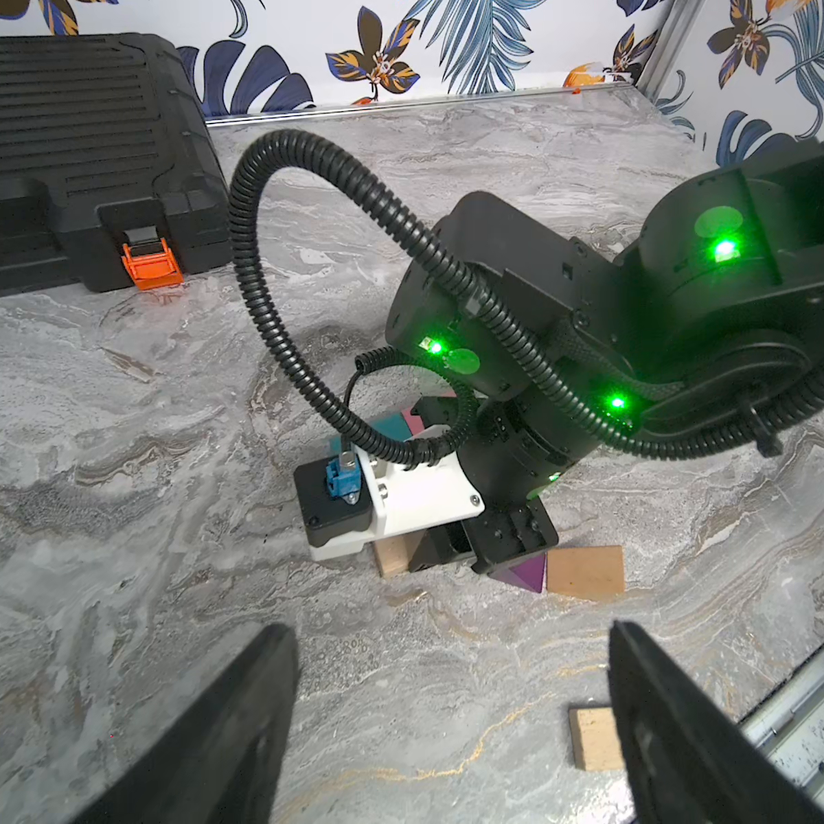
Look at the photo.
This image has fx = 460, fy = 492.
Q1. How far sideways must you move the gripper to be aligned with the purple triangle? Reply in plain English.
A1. The TCP must translate sideways to align with the purple triangle, by 5.5 centimetres right.

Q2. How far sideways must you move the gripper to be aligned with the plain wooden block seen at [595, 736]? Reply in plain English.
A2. The TCP must translate sideways to align with the plain wooden block seen at [595, 736], by 8.9 centimetres right.

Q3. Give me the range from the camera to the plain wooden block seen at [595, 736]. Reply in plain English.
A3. The plain wooden block seen at [595, 736] appears at a camera distance of 29.2 centimetres.

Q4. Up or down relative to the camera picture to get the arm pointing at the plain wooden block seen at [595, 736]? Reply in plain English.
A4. To be aimed dead at the plain wooden block seen at [595, 736], I should move in my camera view down.

